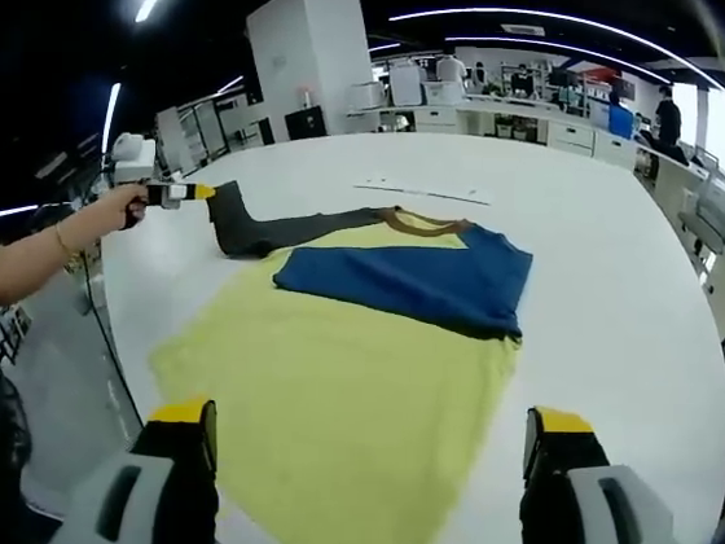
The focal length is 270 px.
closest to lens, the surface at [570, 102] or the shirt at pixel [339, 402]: shirt at pixel [339, 402]
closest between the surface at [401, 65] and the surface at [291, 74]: surface at [401, 65]
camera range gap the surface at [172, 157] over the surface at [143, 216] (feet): 14.6
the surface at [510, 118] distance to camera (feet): 12.2
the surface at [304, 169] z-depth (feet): 2.7
